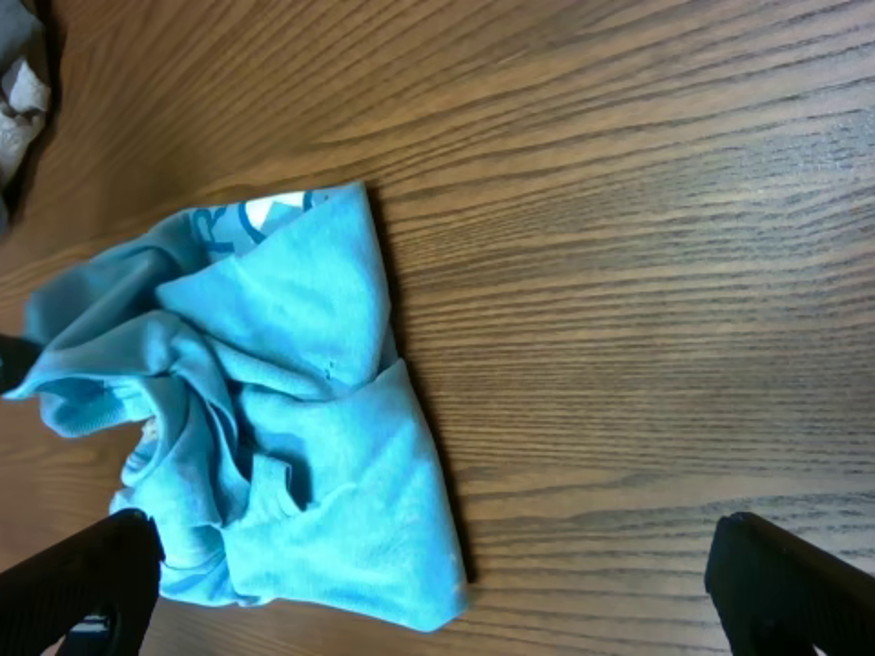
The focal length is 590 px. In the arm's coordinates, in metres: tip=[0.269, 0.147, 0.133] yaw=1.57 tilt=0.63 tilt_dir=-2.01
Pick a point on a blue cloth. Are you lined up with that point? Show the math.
Blue cloth: pixel (214, 328)
Going straight down, the gripper lands at: (655, 366)
Gap right in the picture ≈ -0.208 m
Gap up in the picture ≈ -0.002 m
Picture right, in the arm's axes = (cos(yaw), sin(yaw)) = (cos(1.57), sin(1.57)) = (0.001, 1.000)
Picture up, in the arm's axes = (-sin(yaw), cos(yaw)) = (-1.000, 0.001)
Move = gap right * picture right + gap up * picture up = -0.208 * (0.001, 1.000) + (-0.002) * (-1.000, 0.001) = (0.002, -0.208) m
Goal = tip + move = (0.269, 0.147) + (0.002, -0.208) = (0.271, -0.061) m
Length of the move = sqrt(0.002^2 + (-0.208)^2) = 0.208 m
Lined up (within 0.02 m)? 0.208 >= 0.02, so no
